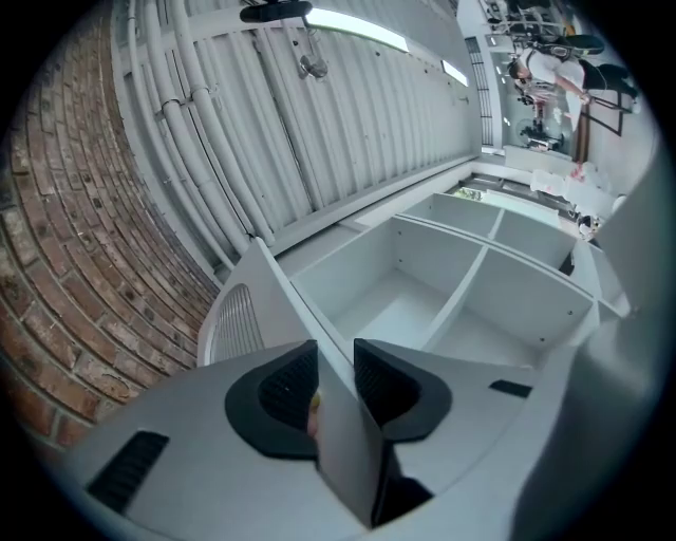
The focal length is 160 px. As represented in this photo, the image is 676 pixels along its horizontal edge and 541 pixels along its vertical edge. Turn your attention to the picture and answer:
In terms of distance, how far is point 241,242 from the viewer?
2.665ft

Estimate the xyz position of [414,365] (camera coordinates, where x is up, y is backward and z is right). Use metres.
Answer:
(-0.050, -0.069, 0.040)

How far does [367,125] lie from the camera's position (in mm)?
1319

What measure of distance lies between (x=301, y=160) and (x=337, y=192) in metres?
0.47

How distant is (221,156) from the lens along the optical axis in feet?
1.93

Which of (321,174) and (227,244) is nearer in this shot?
(227,244)

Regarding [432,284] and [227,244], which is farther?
[227,244]

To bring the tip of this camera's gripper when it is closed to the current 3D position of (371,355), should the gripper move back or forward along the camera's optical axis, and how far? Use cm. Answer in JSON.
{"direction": "back", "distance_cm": 2.3}

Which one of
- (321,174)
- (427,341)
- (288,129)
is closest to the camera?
(427,341)

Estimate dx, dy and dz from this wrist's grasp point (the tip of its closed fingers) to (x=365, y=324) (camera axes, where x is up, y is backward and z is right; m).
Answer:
(-0.143, -0.402, 0.089)

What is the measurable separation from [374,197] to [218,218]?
4.518 ft

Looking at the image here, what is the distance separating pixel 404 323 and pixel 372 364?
45.7 centimetres

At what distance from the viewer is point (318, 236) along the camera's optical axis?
1346mm

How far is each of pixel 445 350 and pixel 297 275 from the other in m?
0.46

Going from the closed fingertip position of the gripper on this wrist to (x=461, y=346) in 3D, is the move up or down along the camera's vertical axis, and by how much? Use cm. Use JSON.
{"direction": "down", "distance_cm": 17.4}

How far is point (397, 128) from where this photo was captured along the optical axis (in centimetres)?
151.3

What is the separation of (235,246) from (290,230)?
514mm

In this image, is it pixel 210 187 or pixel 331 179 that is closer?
pixel 210 187

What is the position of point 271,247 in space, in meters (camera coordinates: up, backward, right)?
(0.143, -1.148, -0.493)

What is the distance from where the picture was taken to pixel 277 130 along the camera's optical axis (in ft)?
3.15

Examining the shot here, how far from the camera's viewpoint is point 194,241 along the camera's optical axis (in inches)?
35.38

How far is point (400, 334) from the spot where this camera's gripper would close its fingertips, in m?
0.42

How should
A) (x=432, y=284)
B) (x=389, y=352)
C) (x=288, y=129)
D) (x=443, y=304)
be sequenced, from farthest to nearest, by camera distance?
(x=288, y=129)
(x=432, y=284)
(x=443, y=304)
(x=389, y=352)

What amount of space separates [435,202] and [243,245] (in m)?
1.01

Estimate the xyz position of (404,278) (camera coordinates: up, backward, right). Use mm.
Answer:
(-48, -618, 272)

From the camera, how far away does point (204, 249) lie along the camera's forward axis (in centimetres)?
101.8

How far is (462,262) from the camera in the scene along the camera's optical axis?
0.39 meters
